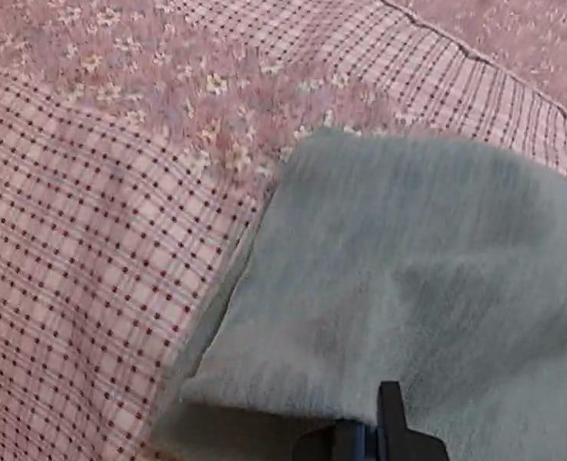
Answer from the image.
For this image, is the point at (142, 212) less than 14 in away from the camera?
yes
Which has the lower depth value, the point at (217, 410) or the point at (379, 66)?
point at (217, 410)
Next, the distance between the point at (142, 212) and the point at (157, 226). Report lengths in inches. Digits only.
0.3
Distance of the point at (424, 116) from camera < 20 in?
yes
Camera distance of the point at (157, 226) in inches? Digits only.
6.4
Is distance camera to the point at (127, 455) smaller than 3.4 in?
no
